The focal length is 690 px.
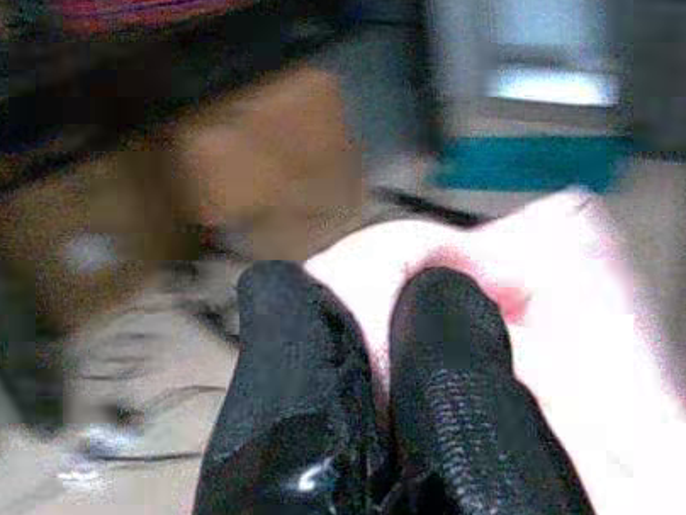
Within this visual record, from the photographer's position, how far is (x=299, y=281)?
0.085 m

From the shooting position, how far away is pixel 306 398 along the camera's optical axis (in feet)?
0.216

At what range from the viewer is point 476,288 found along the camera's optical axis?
3.41 inches

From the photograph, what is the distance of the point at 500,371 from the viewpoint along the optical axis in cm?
7.3

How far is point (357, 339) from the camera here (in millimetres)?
77

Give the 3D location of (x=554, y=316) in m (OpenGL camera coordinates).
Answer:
(0.036, -0.010, -0.121)

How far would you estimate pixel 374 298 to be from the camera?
0.092 meters

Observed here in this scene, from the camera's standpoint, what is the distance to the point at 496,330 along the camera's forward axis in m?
0.081

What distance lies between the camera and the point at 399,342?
0.080m

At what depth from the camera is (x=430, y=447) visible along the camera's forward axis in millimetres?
64

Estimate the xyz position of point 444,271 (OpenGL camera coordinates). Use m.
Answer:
(0.013, -0.002, -0.090)

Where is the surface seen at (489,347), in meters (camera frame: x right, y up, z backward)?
(0.016, -0.010, -0.076)
